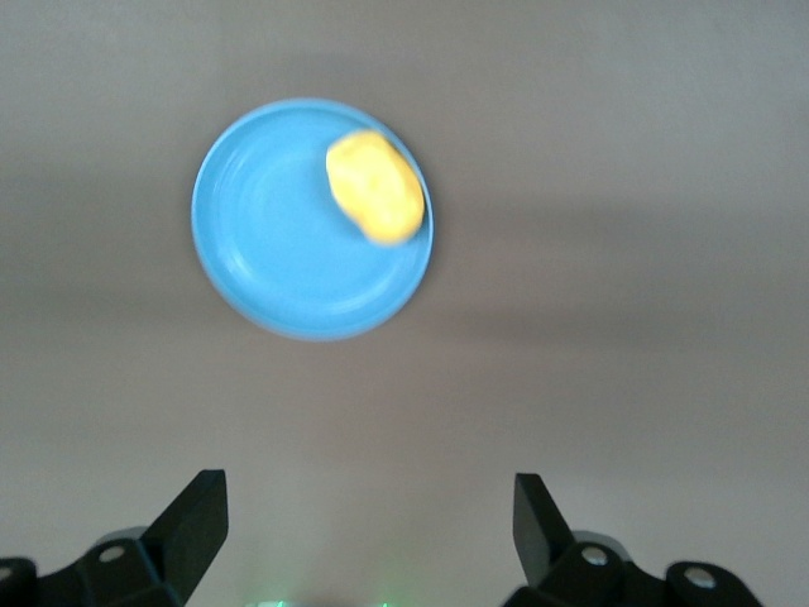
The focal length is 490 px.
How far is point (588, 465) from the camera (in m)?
0.534
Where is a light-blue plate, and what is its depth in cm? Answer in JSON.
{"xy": [278, 240], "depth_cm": 42.9}
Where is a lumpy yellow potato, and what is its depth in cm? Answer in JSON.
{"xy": [374, 186], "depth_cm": 36.5}
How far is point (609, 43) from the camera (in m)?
0.382
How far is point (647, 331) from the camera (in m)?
0.477
